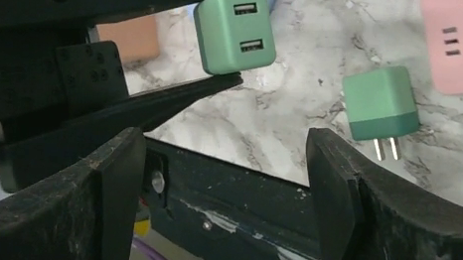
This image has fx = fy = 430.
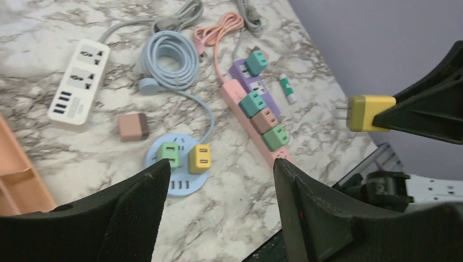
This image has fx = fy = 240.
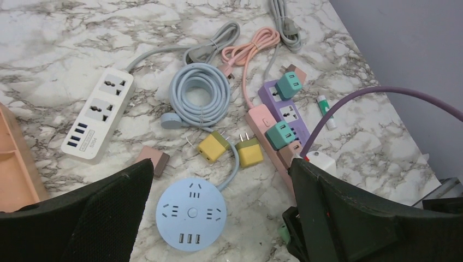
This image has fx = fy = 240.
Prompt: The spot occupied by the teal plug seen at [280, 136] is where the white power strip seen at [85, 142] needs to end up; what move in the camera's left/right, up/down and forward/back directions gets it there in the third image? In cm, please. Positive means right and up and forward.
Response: (+29.7, +0.8, +6.4)

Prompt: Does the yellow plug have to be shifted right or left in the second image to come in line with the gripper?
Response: right

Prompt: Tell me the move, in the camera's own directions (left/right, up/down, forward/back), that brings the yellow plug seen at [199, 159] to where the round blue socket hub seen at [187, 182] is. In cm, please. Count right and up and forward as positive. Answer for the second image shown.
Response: (-2.4, -4.1, +2.3)

